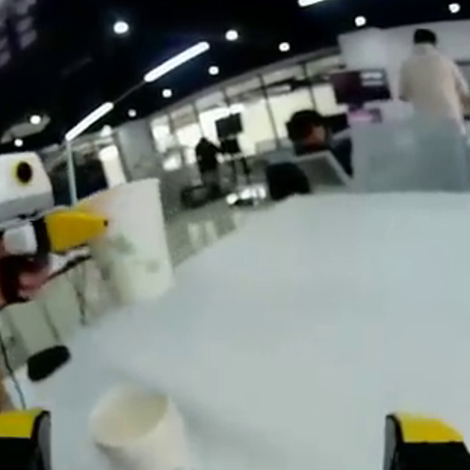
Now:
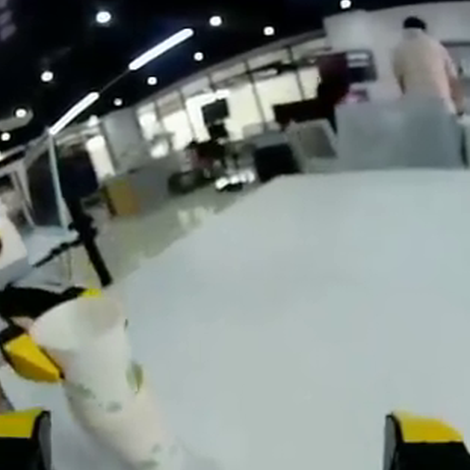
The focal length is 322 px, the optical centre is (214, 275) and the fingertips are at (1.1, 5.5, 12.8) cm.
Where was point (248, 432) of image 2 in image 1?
[257, 450]
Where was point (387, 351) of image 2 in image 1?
[397, 373]
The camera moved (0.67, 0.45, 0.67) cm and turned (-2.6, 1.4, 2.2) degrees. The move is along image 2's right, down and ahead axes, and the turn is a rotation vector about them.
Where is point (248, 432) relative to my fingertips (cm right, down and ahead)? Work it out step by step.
In image 1: (257, 450)
Lens distortion: too large to triangulate
Depth ≈ 28.6 cm
Right of the camera ≈ 3.4 cm
Down from the camera ≈ 15.4 cm
From the fingertips = (right, down, depth) − fingertips = (3.4, 15.4, 28.6) − (1.1, 5.5, 12.8) = (2.3, 9.9, 15.8) cm
Would closing now pinch that exact spot? no
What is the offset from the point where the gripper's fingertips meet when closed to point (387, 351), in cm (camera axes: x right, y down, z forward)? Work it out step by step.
In image 1: (397, 373)
Lens distortion: too large to triangulate
Depth ≈ 31.6 cm
Right of the camera ≈ 19.4 cm
Down from the camera ≈ 8.5 cm
From the fingertips = (right, down, depth) − fingertips = (19.4, 8.5, 31.6) − (1.1, 5.5, 12.8) = (18.3, 3.0, 18.8) cm
Would closing now pinch that exact spot? no
